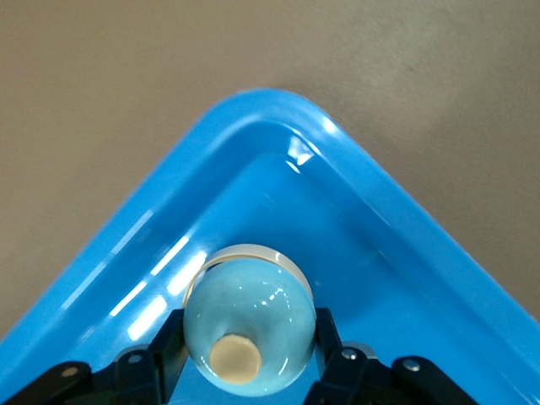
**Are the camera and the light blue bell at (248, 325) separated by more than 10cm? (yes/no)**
Yes

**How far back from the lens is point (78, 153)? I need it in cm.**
About 18.3cm.

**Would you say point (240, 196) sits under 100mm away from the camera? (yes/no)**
No

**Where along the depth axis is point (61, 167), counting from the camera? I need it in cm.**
18.5cm or so.

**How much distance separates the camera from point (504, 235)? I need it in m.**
0.157m from the camera.

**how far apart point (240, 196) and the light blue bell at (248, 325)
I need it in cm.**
~6.7cm

